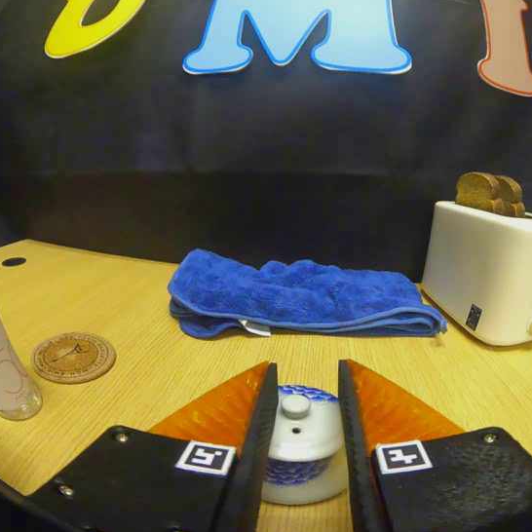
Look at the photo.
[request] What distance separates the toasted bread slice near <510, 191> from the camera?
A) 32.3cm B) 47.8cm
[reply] A
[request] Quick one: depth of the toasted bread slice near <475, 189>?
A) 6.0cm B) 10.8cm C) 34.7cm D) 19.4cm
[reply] C
